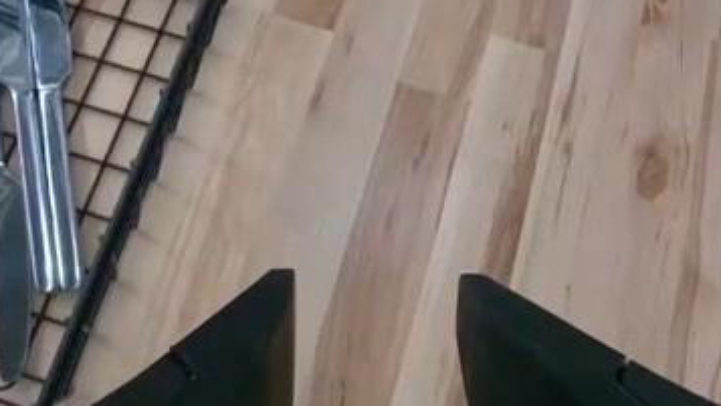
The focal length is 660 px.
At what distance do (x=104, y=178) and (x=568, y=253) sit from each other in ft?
0.83

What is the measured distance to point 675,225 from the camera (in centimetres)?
37.2

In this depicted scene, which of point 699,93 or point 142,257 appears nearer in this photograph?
point 142,257

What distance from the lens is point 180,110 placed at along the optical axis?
1.152 ft

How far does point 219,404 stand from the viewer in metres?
0.06

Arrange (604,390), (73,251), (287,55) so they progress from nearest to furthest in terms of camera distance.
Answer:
(604,390) < (73,251) < (287,55)

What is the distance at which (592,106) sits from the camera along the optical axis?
0.39 meters

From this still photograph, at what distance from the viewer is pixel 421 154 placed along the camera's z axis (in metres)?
0.37

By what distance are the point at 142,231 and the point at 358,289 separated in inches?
4.61

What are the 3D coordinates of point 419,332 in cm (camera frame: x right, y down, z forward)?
(2.9, 6.6, 33.8)

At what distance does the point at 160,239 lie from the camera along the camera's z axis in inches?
13.23

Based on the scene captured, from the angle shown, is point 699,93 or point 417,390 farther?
point 699,93

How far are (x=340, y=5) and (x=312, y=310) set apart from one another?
0.598ft

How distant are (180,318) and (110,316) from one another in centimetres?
3.5

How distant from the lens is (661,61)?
40.4 cm

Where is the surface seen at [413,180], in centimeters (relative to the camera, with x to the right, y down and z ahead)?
(2.8, -1.2, 36.2)

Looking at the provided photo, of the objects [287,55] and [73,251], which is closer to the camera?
[73,251]

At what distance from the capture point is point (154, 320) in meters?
0.32

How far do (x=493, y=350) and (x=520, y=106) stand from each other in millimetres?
313

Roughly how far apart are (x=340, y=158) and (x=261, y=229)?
2.31 inches

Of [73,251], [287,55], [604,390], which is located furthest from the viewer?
[287,55]

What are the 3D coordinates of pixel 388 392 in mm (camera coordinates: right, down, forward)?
(13, 94, 327)

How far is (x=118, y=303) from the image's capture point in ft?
1.06
